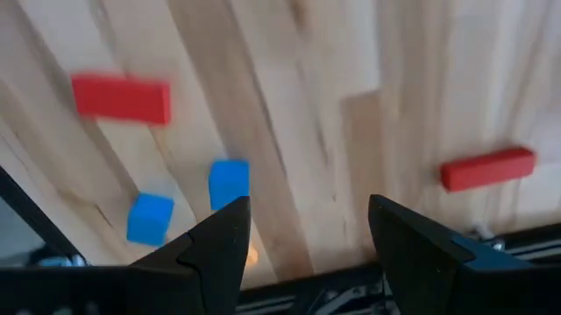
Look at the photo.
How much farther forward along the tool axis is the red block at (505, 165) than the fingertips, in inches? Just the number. 5.4
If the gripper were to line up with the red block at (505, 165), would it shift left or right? right
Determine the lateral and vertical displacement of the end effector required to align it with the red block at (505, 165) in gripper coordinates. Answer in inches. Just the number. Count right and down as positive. 7.3, 1.5
